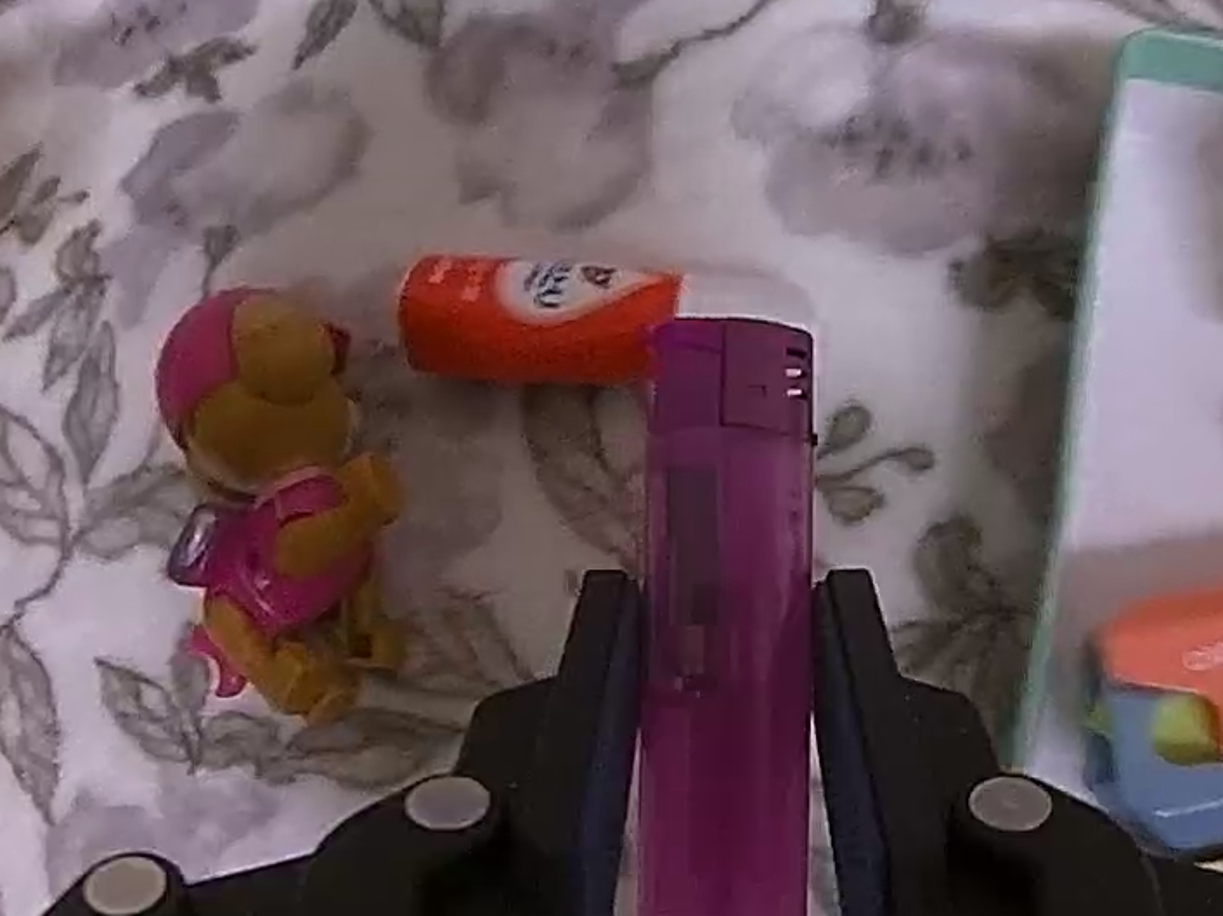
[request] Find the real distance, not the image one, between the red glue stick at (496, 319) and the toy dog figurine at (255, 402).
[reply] Approximately 4.6 cm
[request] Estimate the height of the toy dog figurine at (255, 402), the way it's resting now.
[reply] Approximately 3.5 cm
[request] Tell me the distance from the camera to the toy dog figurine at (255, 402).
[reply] Approximately 17.6 cm
